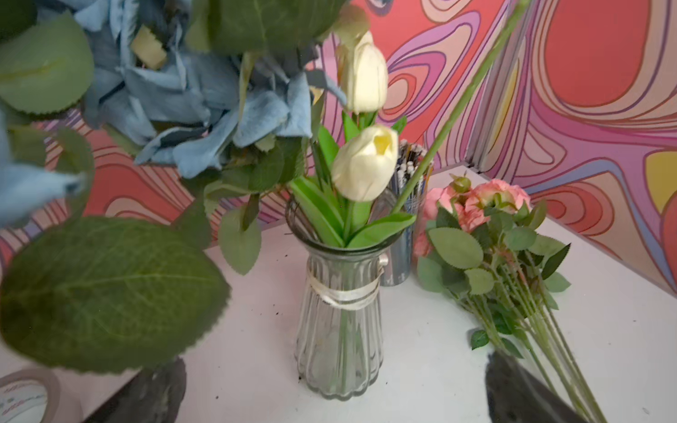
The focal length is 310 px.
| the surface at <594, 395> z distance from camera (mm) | 358 |
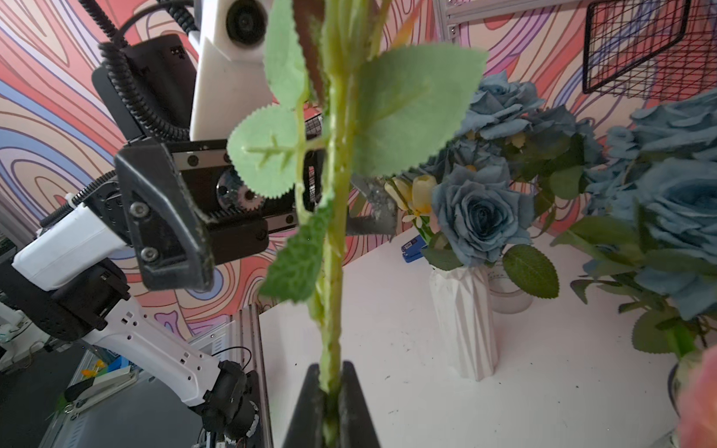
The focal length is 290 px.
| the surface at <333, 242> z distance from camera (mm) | 85 |
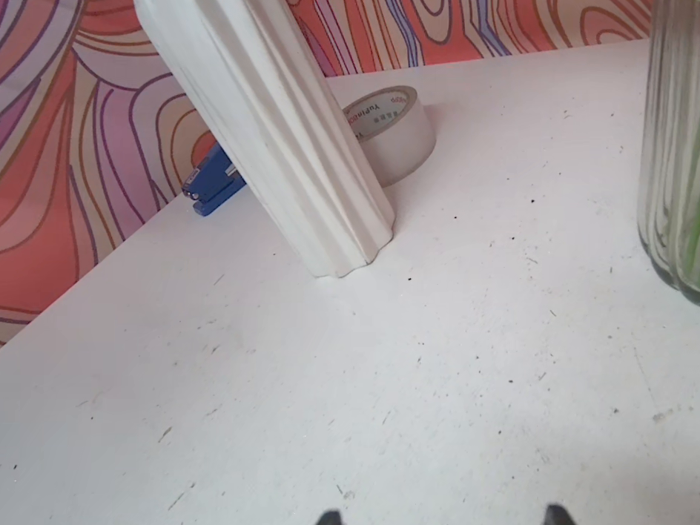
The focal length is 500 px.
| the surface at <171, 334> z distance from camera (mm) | 444 |
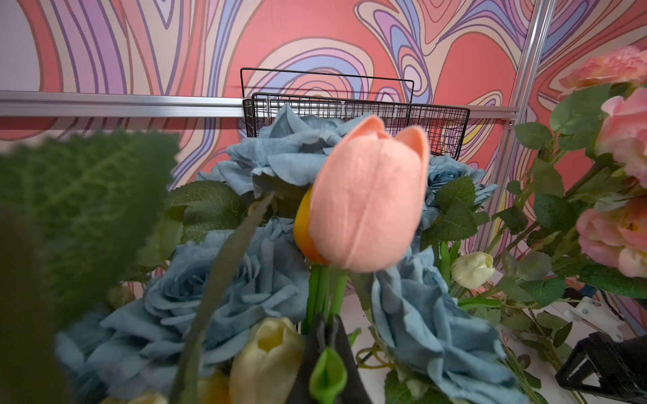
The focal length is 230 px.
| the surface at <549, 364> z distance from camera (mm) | 448 |
